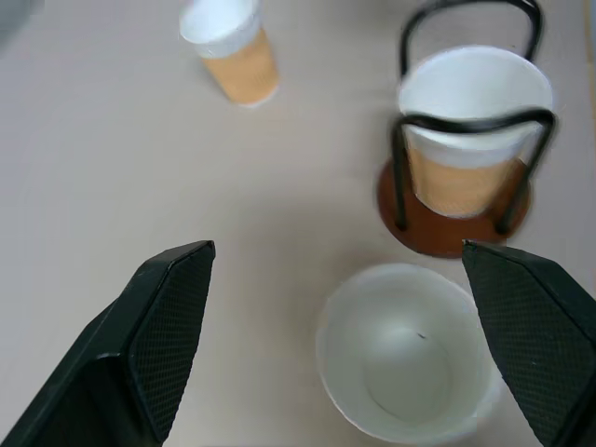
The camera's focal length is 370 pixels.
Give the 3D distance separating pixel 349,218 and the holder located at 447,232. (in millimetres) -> Around 72 millimetres.
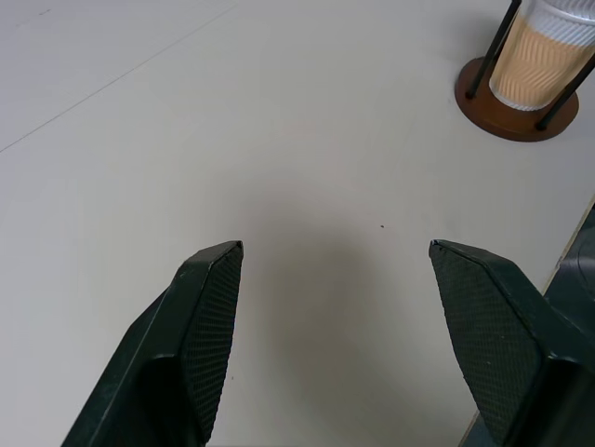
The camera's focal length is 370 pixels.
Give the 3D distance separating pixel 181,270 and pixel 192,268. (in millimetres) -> Around 2 millimetres.
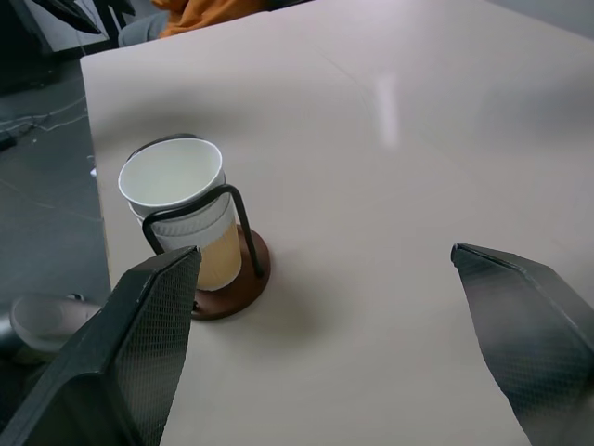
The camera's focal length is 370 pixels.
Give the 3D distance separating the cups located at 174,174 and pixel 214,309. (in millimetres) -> Around 118 millimetres.
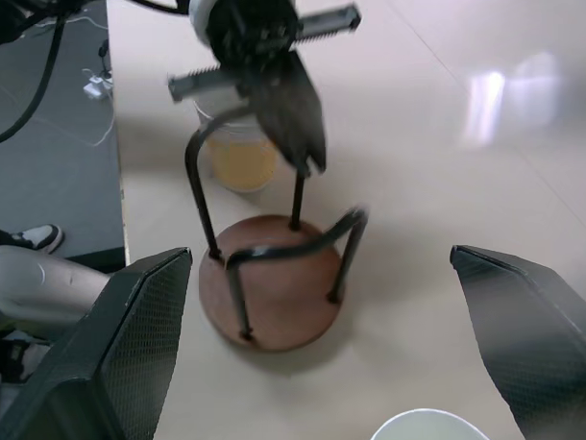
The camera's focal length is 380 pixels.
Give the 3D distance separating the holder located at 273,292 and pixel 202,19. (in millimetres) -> Around 177 millimetres.
